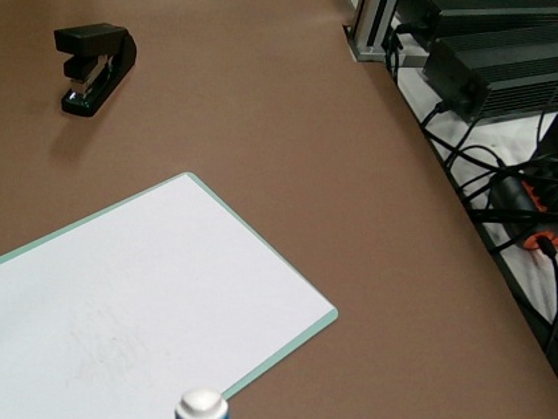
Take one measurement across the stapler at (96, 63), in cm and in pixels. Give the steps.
True span ≈ 8.6 cm
Edge pixels: (93, 24), (101, 105)
Apparent span = √((101 − 93)² + (105 − 24)²) = 81 px
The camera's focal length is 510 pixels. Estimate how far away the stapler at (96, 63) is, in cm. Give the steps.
Depth = focal length × true span ÷ apparent span = 510 × 8.6 ÷ 81 = 54.1 cm
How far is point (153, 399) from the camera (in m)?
0.380
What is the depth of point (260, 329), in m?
0.428
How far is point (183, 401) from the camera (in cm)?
15.2
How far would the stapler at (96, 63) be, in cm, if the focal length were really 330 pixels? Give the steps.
Depth = focal length × true span ÷ apparent span = 330 × 8.6 ÷ 81 = 35.0 cm
